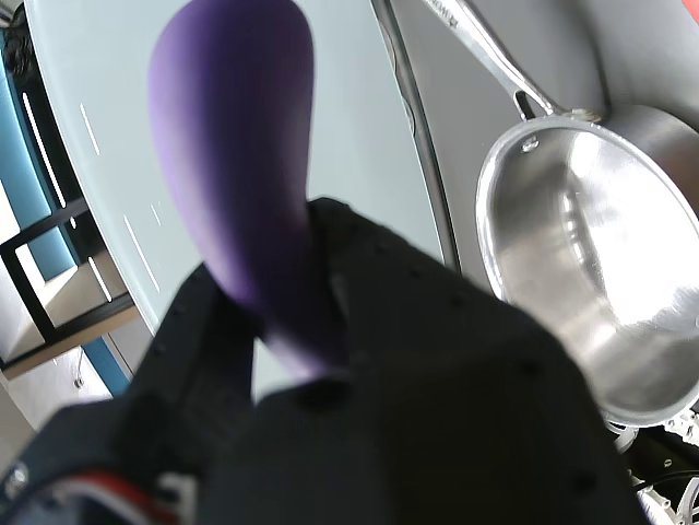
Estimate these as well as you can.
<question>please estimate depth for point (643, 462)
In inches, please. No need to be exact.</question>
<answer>I'd say 13 inches.</answer>
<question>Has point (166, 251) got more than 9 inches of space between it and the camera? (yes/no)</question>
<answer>yes</answer>
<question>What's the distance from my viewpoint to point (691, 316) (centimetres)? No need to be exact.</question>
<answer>Roughly 27 centimetres.</answer>
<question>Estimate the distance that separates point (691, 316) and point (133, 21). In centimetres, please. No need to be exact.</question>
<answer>I'd say 58 centimetres.</answer>
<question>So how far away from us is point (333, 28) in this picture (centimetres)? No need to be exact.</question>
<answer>Maybe 47 centimetres.</answer>
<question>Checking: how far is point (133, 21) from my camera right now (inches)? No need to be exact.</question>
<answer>I'd estimate 16 inches.</answer>
